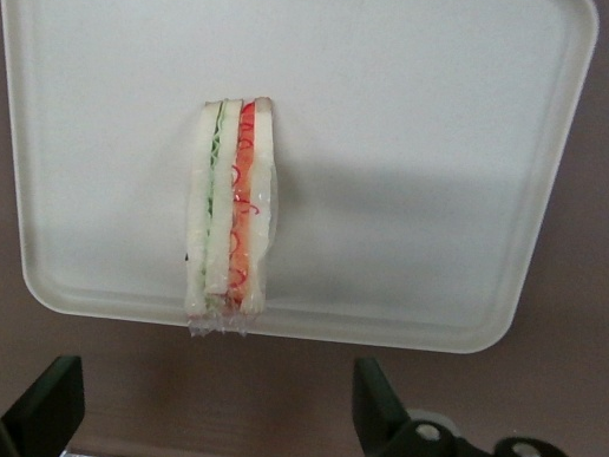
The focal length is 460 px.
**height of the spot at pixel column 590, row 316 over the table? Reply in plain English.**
Relative to the table, the height of the spot at pixel column 590, row 316 is 0.0 cm.

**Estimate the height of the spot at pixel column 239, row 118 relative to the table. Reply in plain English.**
The spot at pixel column 239, row 118 is 2.0 cm above the table.

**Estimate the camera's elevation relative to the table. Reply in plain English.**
The camera is 32.0 cm above the table.

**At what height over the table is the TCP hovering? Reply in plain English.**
To bring its tips level with the table, the hand must descend 18.2 cm.

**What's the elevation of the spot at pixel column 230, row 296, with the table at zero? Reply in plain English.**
Relative to the table, the height of the spot at pixel column 230, row 296 is 6.1 cm.

